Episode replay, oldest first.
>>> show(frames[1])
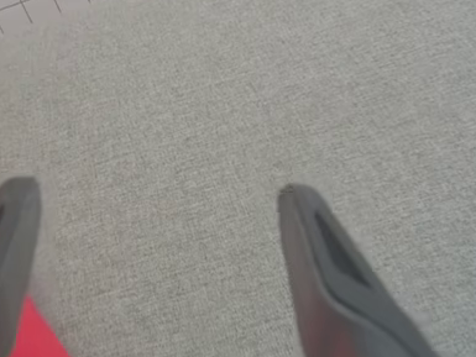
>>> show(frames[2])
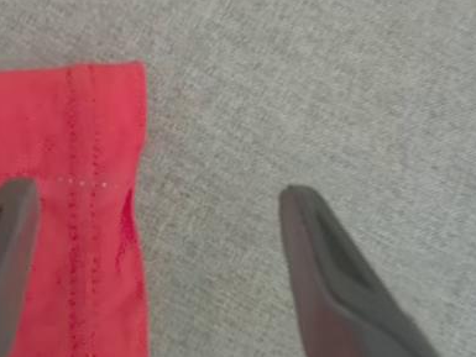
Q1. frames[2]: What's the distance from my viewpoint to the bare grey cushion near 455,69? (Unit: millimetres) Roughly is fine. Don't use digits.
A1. One hundred seventy-seven millimetres

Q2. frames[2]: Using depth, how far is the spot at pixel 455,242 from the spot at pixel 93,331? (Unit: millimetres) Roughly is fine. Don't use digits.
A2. Ninety-five millimetres

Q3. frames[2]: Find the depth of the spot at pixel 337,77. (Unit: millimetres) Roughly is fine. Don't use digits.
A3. One hundred sixty-five millimetres

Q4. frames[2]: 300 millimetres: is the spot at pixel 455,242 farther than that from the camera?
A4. No

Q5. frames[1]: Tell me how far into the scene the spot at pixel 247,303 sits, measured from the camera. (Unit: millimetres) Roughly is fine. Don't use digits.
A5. Two hundred thirty-eight millimetres

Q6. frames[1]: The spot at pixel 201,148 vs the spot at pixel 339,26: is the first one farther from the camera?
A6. No

